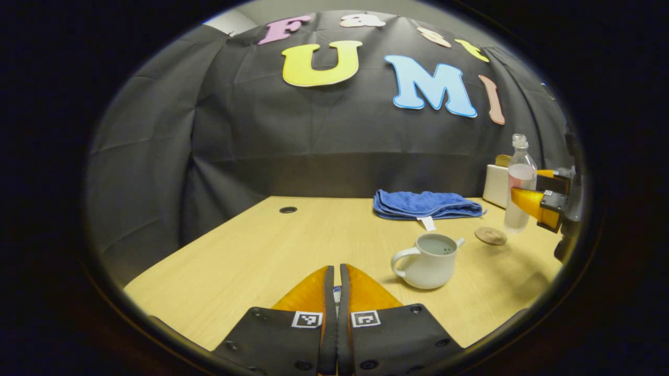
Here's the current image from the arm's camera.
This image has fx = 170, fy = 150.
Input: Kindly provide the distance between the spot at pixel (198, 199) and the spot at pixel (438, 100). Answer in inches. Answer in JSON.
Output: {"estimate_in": 46.7}
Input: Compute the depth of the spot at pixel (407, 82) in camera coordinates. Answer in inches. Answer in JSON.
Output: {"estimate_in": 18.6}
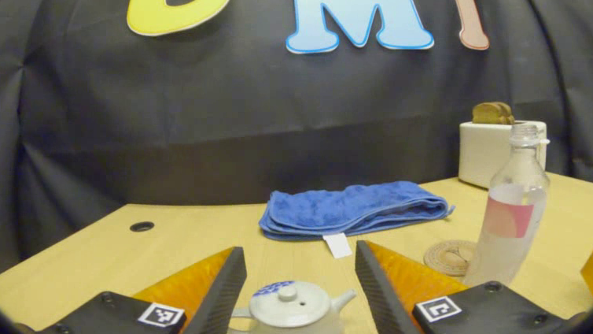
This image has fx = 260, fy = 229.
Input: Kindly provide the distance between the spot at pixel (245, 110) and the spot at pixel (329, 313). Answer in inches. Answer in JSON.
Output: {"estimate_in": 19.5}
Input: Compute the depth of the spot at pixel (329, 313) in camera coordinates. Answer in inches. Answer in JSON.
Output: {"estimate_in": 6.6}
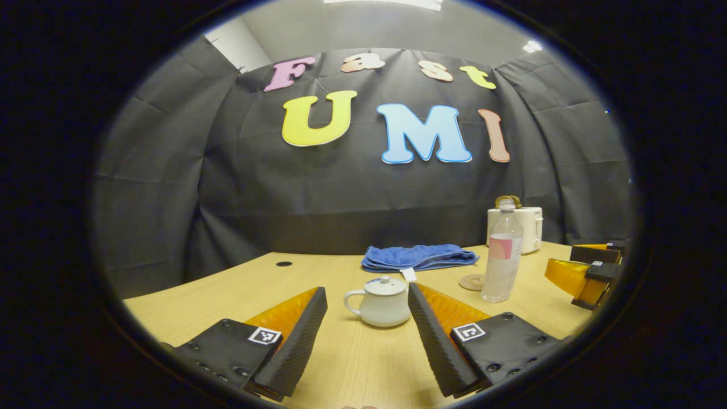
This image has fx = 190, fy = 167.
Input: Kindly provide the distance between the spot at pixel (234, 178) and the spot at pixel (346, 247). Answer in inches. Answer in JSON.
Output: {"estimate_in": 24.0}
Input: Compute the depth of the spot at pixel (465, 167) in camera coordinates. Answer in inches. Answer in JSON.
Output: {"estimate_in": 26.3}
